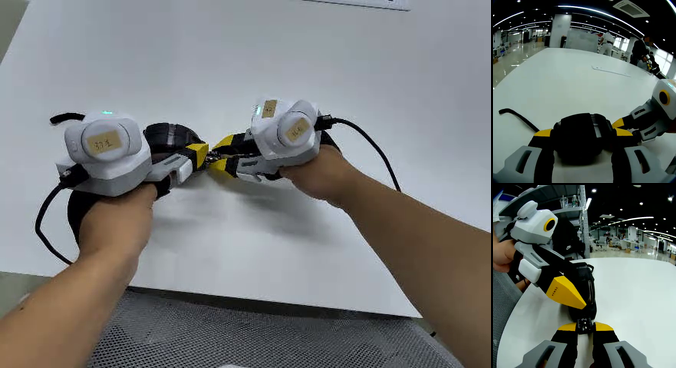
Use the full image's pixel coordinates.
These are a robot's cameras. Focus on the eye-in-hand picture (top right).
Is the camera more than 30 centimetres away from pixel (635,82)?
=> yes
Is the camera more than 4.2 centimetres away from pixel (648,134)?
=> yes
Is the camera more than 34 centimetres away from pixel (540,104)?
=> no
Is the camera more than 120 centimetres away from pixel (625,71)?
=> no
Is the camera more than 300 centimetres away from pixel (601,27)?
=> yes
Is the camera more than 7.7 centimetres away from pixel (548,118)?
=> yes
